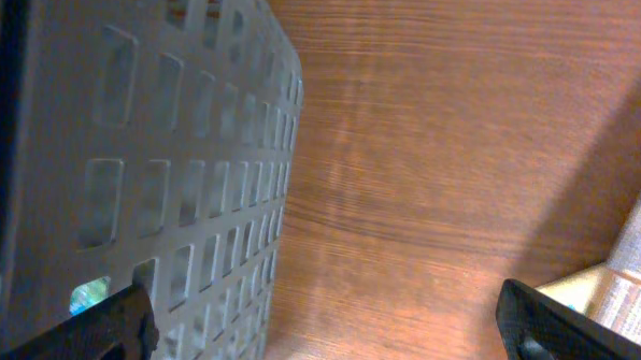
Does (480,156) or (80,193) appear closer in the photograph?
(80,193)

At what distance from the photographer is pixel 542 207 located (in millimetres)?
278

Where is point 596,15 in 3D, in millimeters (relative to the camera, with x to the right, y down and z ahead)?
(216, -129, 265)

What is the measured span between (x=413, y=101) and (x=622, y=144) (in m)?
0.163

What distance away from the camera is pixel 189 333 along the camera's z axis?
0.171 metres

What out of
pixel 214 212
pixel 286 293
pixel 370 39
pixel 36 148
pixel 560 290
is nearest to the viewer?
pixel 36 148

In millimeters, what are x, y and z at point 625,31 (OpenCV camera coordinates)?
(234, -114, 260)

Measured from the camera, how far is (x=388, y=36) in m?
0.310

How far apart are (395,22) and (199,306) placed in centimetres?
27.5

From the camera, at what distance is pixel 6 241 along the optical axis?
8.1cm

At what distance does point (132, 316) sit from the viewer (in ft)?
0.289

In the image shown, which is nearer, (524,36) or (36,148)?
(36,148)

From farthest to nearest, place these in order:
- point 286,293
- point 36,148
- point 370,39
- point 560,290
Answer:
point 286,293 > point 370,39 > point 560,290 > point 36,148

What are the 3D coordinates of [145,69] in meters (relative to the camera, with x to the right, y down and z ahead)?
(-0.058, -0.037, 0.116)

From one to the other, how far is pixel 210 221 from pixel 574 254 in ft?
0.912

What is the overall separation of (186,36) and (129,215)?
71 millimetres

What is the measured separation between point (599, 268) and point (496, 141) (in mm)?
124

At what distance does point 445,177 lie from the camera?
298 millimetres

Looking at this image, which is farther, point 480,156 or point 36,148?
point 480,156

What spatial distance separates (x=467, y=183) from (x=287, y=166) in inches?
6.22

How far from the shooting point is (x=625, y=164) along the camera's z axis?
262 mm

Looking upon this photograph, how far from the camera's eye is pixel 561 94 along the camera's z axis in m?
0.273

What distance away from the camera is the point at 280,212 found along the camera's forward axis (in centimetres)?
31.8
